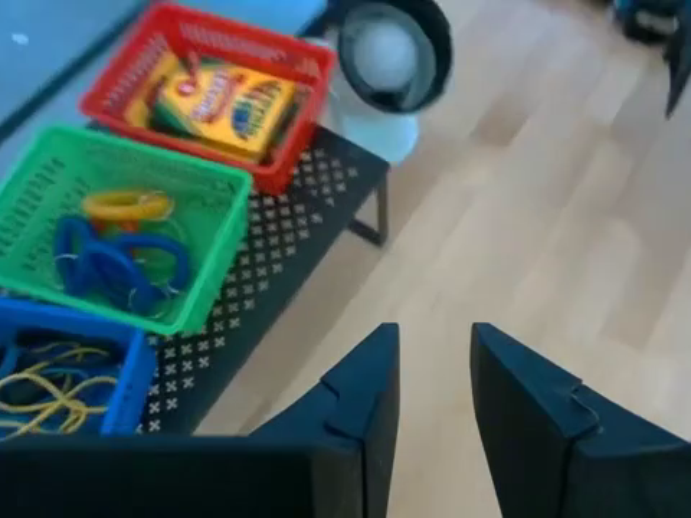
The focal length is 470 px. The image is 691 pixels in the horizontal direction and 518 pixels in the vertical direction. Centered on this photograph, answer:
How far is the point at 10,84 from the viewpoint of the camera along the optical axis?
0.64 metres

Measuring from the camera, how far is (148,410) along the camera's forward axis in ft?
1.01

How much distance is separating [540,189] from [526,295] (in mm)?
132

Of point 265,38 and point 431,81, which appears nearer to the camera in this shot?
point 265,38

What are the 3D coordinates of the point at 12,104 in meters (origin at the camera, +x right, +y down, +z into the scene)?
(-0.414, -0.193, 0.622)

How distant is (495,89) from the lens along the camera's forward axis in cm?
57.4

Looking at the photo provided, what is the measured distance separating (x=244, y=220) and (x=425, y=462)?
275 millimetres

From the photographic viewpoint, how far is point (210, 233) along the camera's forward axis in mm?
343

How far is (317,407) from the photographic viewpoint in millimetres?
66

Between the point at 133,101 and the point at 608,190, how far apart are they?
1.598 ft

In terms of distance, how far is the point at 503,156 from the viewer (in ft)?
1.77

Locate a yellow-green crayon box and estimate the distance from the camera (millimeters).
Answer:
[219, 105], 366 millimeters

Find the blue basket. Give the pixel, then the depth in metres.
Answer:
(12, 376), 0.319 metres

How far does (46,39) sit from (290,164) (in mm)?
521

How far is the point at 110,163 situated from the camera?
34.6 centimetres

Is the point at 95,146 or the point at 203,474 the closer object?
the point at 203,474

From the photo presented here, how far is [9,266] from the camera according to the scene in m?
0.32

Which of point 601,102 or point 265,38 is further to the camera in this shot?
point 601,102

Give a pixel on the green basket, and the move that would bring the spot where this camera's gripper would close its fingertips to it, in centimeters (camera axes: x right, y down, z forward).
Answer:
[100,229], offset (-19.3, -4.1, 23.9)

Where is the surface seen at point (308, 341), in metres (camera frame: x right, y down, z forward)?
(-0.036, 0.083, 0.474)
